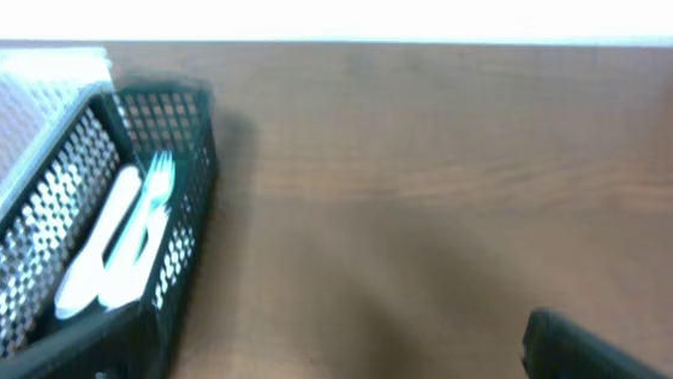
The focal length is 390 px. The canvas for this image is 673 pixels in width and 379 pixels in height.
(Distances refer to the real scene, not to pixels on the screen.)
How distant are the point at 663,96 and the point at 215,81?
0.612 metres

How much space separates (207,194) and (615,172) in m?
0.438

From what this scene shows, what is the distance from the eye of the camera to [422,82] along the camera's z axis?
545 mm

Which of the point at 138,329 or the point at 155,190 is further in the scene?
the point at 155,190

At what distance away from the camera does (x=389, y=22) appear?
2.003 ft

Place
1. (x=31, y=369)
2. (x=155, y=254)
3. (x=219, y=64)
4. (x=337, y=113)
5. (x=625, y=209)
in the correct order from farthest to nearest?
1. (x=219, y=64)
2. (x=337, y=113)
3. (x=625, y=209)
4. (x=155, y=254)
5. (x=31, y=369)

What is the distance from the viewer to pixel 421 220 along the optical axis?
380mm

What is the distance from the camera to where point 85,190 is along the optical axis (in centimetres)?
36.4

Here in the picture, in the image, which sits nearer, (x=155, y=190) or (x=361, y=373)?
(x=361, y=373)

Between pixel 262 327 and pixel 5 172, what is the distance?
32.7 centimetres

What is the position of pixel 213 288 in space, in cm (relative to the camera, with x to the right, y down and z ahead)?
(-10.5, 8.4, 33.3)

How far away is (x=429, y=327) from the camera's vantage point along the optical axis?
307 millimetres

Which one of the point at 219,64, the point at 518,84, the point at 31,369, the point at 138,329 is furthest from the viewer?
the point at 219,64

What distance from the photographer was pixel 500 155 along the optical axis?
0.442m

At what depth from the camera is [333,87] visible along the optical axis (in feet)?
1.762

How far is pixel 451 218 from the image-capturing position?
1.254ft

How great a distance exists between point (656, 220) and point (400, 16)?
43.1cm

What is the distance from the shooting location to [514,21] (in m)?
0.604

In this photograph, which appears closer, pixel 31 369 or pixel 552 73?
pixel 31 369

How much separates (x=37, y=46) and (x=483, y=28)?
2.336 feet

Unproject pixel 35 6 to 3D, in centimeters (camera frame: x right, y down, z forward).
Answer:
(-46.7, -28.3, 60.3)

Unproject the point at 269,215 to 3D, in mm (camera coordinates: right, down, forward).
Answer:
(-66, 26, 385)

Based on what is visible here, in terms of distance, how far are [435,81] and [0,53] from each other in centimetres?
66.9
